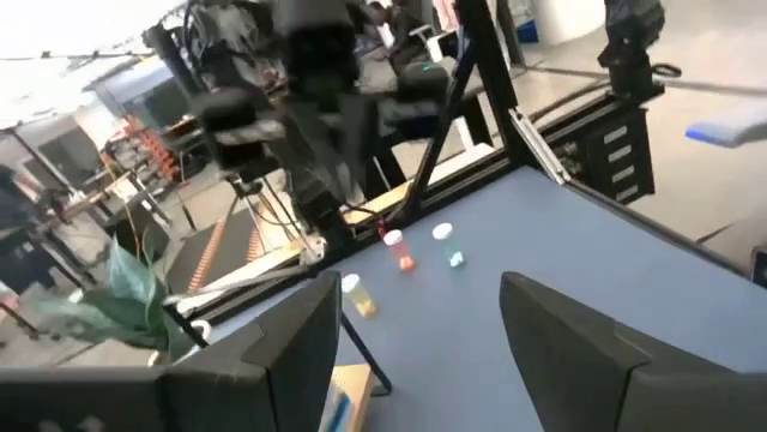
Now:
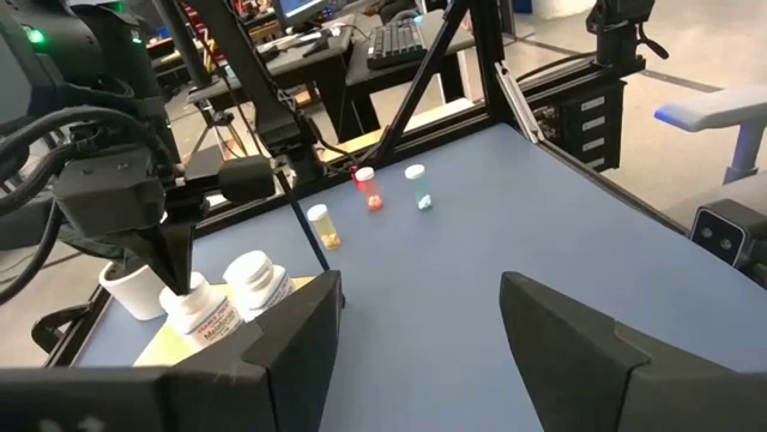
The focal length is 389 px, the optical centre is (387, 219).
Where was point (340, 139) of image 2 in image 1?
[367, 197]
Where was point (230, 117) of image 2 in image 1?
[260, 185]
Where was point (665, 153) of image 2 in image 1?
[703, 162]
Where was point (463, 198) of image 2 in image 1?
[495, 251]
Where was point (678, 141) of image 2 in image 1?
[715, 148]
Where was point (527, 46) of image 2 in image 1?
[539, 73]
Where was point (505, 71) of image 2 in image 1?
[520, 116]
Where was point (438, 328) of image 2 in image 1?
[486, 400]
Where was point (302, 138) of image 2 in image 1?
[328, 207]
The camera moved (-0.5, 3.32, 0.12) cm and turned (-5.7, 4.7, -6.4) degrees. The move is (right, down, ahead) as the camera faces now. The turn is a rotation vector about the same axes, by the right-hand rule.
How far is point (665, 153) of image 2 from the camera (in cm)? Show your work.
Match in image 1: (703, 162)
Lens distortion: small
Without the rotation = (703, 162) rotated by (5.7, -4.7, 6.4) degrees = (663, 159)
Parallax in y = 159 - 153 = 6 px, too small to triangulate
Depth ≈ 174.1 cm
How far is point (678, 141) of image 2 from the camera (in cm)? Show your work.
Match in image 1: (715, 148)
Lens distortion: small
Without the rotation = (715, 148) rotated by (5.7, -4.7, 6.4) degrees = (677, 147)
Parallax in y = 147 - 141 = 6 px, too small to triangulate
Depth ≈ 177.7 cm
